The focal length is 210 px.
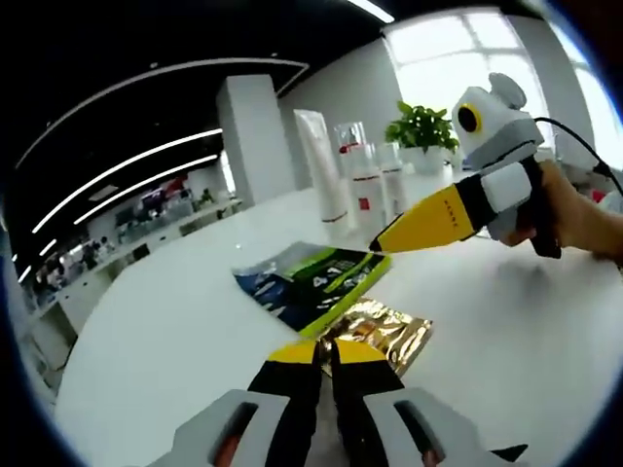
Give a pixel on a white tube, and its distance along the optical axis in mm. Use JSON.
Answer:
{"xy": [321, 176], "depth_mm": 256}

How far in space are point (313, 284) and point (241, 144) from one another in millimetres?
2653

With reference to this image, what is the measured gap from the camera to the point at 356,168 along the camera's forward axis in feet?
0.748

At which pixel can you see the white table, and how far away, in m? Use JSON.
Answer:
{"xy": [176, 321], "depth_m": 0.180}

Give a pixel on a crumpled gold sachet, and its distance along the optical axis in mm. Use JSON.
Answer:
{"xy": [384, 332], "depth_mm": 121}

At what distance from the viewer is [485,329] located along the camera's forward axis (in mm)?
94

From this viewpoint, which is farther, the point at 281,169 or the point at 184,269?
the point at 281,169

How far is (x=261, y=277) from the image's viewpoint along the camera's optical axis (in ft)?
0.757

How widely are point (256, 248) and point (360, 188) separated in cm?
20.8

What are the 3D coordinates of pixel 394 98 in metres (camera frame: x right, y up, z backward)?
(0.868, 1.747, -1.890)

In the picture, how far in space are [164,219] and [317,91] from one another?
120.87 inches

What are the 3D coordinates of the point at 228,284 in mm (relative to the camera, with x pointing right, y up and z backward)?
(-120, -50, -242)

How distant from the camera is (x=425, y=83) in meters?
1.546

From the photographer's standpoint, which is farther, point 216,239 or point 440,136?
point 440,136

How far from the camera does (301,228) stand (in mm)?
397

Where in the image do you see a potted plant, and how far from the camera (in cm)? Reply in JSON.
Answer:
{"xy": [423, 126], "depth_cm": 73.1}

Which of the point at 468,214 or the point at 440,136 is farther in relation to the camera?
the point at 440,136

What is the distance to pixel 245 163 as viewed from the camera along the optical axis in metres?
2.349

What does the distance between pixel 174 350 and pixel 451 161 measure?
44.32 inches

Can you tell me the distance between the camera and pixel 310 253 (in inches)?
10.33

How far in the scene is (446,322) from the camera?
0.114 m
